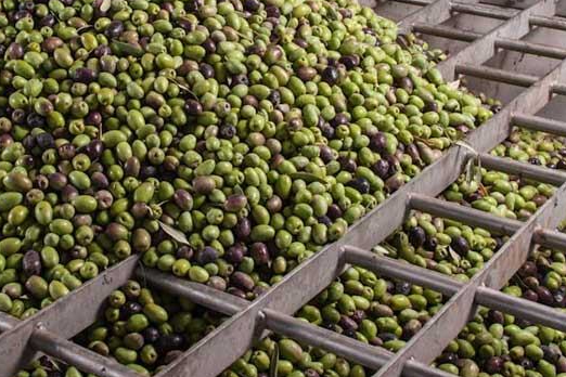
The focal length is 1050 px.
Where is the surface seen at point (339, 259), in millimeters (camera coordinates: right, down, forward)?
(144, 179, 2746)

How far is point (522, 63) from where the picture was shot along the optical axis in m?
4.39

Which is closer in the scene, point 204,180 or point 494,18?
point 204,180

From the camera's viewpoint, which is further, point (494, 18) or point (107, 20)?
point (494, 18)

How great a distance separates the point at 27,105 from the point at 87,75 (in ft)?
0.62

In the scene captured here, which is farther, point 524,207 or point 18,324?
point 524,207

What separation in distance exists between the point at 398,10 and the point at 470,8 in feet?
1.04

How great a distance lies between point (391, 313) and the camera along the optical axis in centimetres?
270

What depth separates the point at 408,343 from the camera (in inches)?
93.4

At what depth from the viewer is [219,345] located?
2358mm

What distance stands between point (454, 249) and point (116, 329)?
1012 millimetres

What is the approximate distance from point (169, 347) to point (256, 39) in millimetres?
1120

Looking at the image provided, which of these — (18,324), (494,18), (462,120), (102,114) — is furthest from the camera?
(494,18)

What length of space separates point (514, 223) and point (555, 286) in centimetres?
25

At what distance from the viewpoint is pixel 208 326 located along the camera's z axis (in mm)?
2619

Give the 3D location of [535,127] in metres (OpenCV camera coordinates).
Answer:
(0.82, -0.20, 3.46)

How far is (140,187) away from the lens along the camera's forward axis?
2.72 metres

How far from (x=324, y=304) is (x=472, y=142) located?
87cm

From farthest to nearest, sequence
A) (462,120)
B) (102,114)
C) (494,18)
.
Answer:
(494,18), (462,120), (102,114)

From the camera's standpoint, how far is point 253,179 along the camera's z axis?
2.82m

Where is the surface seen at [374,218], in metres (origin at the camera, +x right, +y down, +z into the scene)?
(0.24, 0.08, 2.86)

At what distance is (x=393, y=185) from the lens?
10.0ft

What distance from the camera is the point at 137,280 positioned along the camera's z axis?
2.66 meters
